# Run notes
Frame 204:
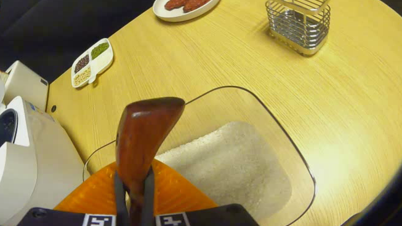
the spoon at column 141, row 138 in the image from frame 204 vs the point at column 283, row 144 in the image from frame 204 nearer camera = The spoon at column 141, row 138 in the image from frame 204
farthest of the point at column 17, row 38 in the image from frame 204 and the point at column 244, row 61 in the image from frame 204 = The point at column 17, row 38 in the image from frame 204
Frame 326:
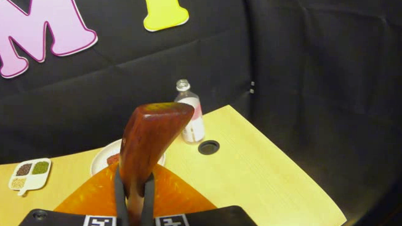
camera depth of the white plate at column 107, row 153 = 53.0 centimetres
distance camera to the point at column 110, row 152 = 53.5 centimetres
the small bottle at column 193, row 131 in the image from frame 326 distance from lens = 52.1 centimetres
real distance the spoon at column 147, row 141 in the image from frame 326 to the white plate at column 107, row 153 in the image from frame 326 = 51.6 centimetres
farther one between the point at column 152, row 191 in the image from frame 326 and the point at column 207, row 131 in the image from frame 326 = The point at column 207, row 131 in the image from frame 326
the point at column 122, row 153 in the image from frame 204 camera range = 10.0 centimetres
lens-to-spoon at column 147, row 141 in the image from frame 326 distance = 9.3 centimetres
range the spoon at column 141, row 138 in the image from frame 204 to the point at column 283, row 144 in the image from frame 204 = 21.1 centimetres
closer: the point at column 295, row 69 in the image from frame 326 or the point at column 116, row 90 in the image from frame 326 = The point at column 116, row 90 in the image from frame 326
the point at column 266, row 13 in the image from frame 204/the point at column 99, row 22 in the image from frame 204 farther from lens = The point at column 99, row 22 in the image from frame 204
